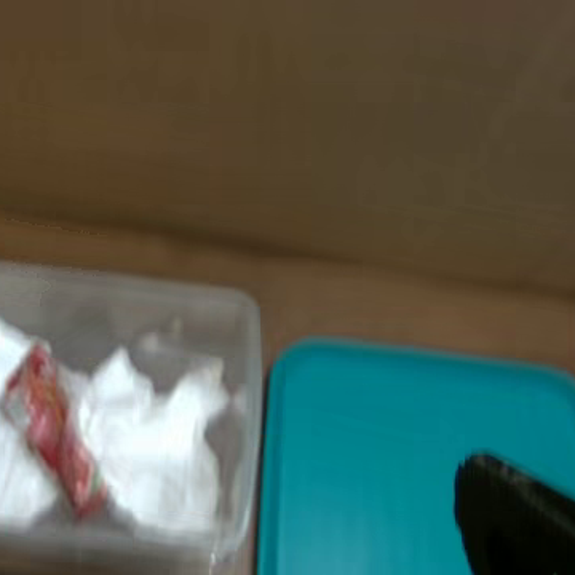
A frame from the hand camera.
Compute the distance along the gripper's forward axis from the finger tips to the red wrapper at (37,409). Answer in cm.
26.0 centimetres.
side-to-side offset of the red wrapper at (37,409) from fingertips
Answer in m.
Left: 0.139 metres.
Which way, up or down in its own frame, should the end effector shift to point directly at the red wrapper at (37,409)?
Down.
